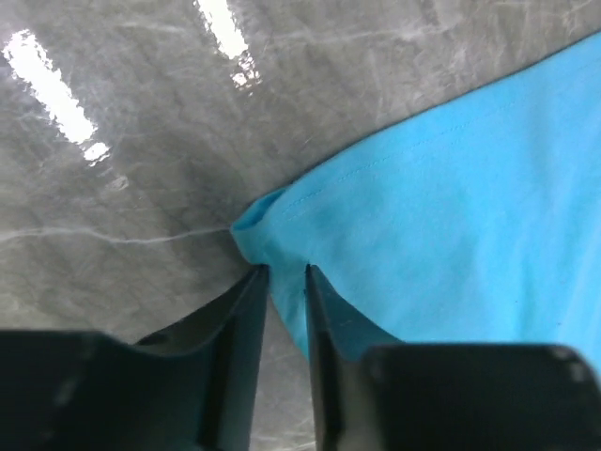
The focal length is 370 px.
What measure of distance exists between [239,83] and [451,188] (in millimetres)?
102

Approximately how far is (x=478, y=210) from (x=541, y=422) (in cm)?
16.1

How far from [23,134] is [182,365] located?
0.094 metres

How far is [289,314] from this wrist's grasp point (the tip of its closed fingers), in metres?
0.024

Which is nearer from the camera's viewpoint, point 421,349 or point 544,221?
point 421,349

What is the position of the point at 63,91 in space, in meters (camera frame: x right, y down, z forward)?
(-0.071, -0.041, 0.110)

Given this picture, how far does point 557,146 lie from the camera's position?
0.573ft

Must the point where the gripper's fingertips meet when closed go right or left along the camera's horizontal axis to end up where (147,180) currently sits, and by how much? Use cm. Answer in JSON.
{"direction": "left", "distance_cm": 4.6}

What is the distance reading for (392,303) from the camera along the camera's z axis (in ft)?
0.587

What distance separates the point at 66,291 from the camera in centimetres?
13.1

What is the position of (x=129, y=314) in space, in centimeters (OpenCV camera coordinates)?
(-6.6, 3.3, 14.1)

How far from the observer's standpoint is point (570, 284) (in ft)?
0.711

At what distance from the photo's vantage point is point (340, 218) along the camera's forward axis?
152mm

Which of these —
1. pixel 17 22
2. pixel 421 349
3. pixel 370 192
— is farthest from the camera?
pixel 370 192

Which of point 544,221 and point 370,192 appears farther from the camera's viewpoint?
point 544,221

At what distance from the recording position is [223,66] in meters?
0.120

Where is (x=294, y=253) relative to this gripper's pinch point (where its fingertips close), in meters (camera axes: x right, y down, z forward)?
(0.004, -0.007, 0.002)

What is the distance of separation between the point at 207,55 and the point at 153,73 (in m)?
0.018

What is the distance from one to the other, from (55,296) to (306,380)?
0.380 feet

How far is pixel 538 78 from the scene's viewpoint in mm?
157

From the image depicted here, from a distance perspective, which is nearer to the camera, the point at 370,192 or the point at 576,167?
the point at 370,192

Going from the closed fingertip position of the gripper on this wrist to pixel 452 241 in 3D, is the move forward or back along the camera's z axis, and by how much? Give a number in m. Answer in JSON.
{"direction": "forward", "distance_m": 0.027}

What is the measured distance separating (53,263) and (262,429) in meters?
0.126

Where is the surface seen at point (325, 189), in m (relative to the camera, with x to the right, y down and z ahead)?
(0.010, -0.015, 0.144)

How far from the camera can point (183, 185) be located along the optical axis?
130 millimetres

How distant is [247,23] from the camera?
11.8cm

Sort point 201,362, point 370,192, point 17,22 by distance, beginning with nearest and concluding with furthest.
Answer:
1. point 201,362
2. point 17,22
3. point 370,192
